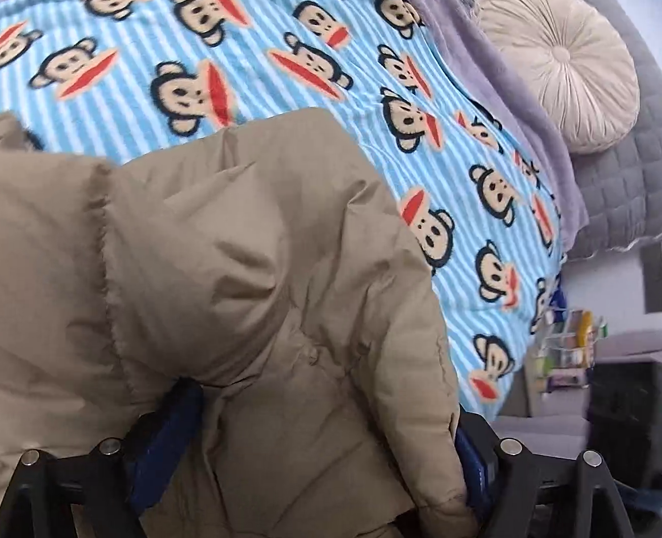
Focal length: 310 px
Operator: Give me the range from the camera to point (226, 77). Answer in cm. A rough figure will do. Tell me briefly.
Robot: 22 cm.
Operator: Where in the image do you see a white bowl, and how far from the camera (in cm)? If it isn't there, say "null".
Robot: null
Operator: Where in the image can you see the blue striped monkey-print blanket? If it isn't there, say "null".
Robot: (207, 37)
Operator: Point to a lilac sheet, then give the depth in cm. If it isn't there, say "null".
Robot: (501, 76), 41 cm
